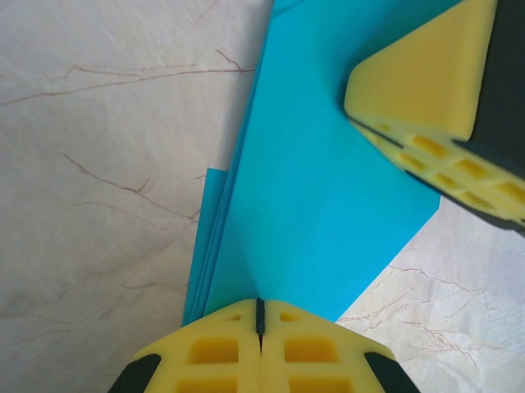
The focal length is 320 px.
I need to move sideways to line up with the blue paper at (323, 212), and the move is 20 millimeters right.
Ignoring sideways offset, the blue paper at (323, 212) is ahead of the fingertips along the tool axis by 24 millimeters.
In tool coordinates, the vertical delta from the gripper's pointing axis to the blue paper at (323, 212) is 22 millimeters up.
